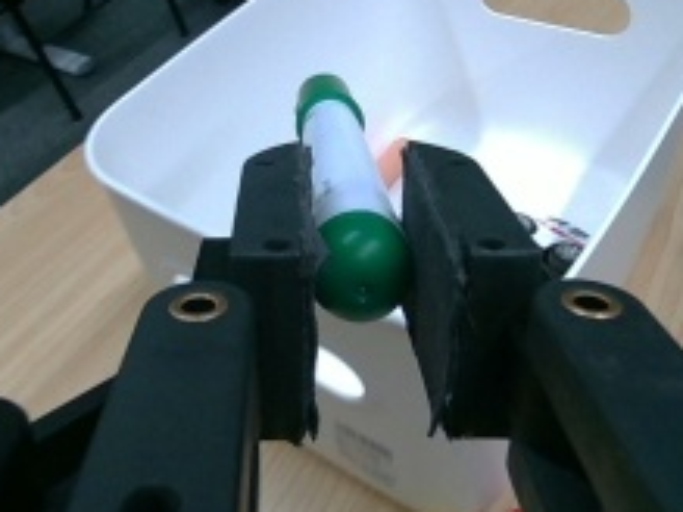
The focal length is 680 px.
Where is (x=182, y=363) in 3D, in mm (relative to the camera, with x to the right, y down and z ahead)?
(-16, 11, 67)

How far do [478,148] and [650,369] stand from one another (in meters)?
0.372

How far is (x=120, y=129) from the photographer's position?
258 millimetres

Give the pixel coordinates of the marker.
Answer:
(347,198)

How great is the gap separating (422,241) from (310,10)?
0.270m

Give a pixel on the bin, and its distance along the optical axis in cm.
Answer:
(201,120), 29.7 cm

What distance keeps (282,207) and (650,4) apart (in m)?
0.305

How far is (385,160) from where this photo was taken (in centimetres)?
41.9

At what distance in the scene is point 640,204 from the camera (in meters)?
0.240

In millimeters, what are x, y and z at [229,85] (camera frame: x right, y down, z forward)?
(-52, -78, 306)

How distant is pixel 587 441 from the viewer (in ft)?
0.213

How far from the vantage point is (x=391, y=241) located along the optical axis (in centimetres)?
10.3

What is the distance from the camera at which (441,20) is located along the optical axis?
1.319 ft

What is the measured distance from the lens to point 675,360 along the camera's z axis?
0.224 feet

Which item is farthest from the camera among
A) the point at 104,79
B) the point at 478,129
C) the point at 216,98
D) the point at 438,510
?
the point at 104,79

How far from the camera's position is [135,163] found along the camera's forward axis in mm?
270

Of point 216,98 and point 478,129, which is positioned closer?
point 216,98

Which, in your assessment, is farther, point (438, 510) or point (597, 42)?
point (597, 42)
